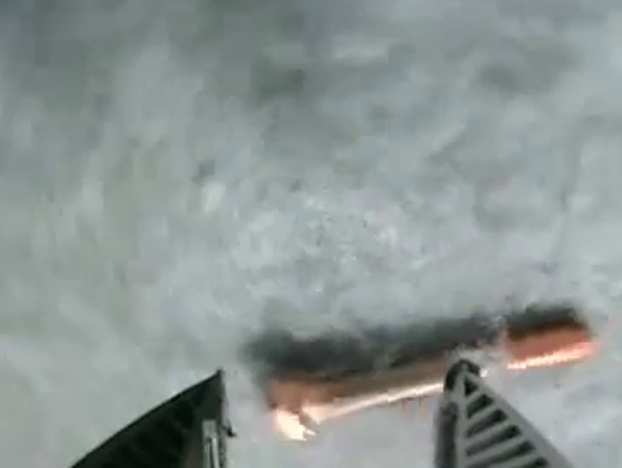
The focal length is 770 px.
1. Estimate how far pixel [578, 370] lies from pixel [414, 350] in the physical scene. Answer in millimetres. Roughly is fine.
38 millimetres.
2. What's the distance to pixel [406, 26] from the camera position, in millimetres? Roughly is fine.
151 millimetres.
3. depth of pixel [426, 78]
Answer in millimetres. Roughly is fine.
155 millimetres.
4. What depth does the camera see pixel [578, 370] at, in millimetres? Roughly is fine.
181 millimetres.
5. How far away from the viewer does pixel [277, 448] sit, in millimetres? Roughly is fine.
186 millimetres.
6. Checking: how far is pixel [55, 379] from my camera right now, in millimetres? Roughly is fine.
177 millimetres.
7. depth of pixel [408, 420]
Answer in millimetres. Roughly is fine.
184 millimetres.
